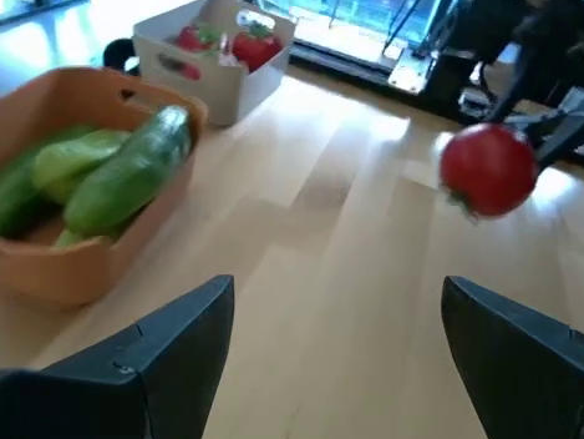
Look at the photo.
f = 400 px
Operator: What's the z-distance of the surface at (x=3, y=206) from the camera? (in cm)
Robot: Depth: 29.9 cm.
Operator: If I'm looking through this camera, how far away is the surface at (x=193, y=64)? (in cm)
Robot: Its depth is about 43.5 cm.
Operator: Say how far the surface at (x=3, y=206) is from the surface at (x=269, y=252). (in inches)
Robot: I'd say 8.1 in.
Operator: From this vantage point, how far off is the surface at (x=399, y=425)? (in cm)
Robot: 26.8 cm.
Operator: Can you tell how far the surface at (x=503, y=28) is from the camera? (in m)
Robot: Around 0.506 m.
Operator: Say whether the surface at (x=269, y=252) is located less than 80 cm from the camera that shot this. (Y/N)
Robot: Y
